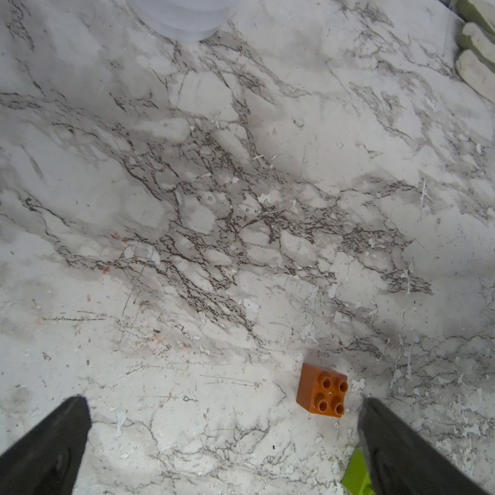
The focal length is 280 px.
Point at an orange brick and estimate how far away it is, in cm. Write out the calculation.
Position in the image: (322, 383)
Opposite edges: (299, 386), (345, 394)
Size in pixels = √((345 − 299)² + (394 − 386)²) = 47 px
Actual size ≈ 3.6 cm
Depth = focal length × actual size ÷ size in pixels = 280 × 3.6 ÷ 47 = 21.4 cm
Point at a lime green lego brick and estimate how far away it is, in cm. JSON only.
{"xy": [352, 478], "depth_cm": 24.0}
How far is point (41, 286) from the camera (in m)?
0.19
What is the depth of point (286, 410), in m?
0.23
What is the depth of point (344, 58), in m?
0.28
